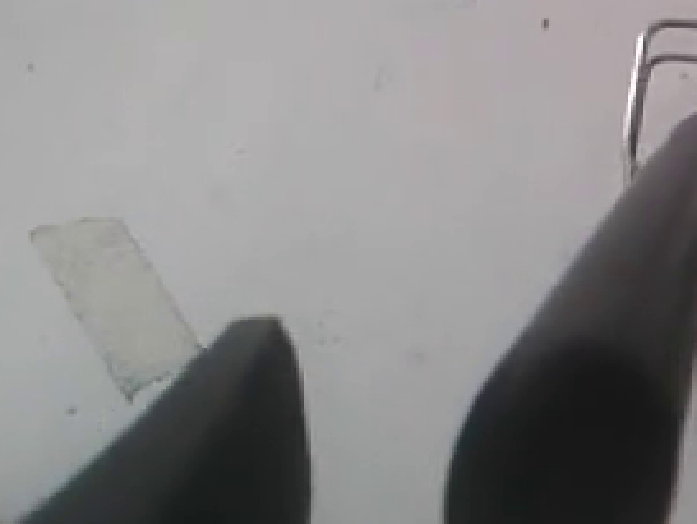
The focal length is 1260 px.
Q1. The surface at (x=1, y=425) is how far from the camera? Use centimeters.
A1. 31.5cm

Q2. Are the camera and the surface at (x=644, y=111) separated by more than 50cm?
A2. no

Q3. the depth at the surface at (x=580, y=75)? Use centimeters.
A3. 31.7cm

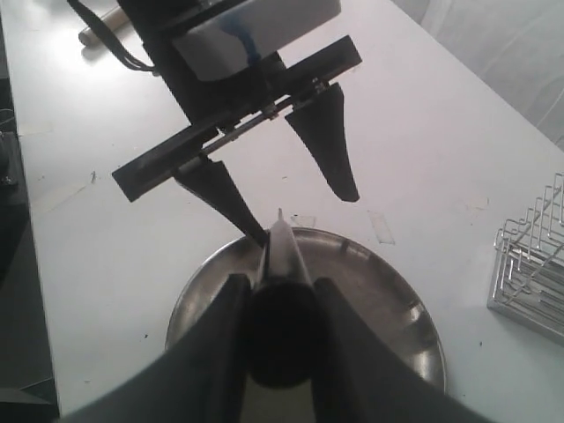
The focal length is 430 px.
Q4. The surface at (x=441, y=121) is how far from the camera? Use centimeters.
A4. 69.8cm

Q5. Are the camera and the surface at (x=178, y=241) separated by more than 20cm?
A5. yes

Q6. the depth at the surface at (x=51, y=167)? Use centimeters.
A6. 52.9cm

